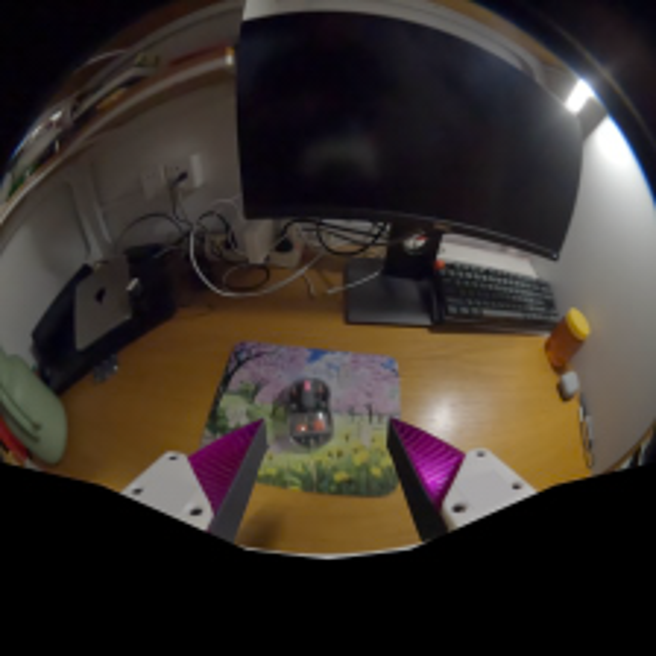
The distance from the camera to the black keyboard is 42 cm.
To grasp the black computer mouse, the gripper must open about 5 cm.
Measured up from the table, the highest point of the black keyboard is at 7 cm.
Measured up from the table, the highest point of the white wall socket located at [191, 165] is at 25 cm.
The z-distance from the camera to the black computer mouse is 30 cm.
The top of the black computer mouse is 3 cm above the table.
